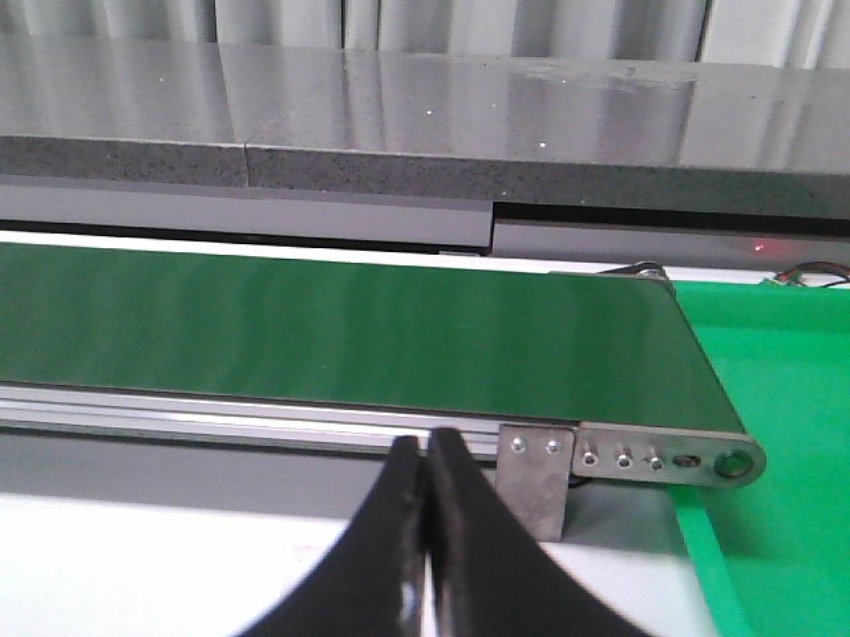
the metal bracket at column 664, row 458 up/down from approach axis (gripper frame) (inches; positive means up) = -3.5
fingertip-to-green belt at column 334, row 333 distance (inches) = 9.4
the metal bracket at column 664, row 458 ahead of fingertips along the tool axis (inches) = 5.5
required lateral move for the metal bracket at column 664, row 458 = right
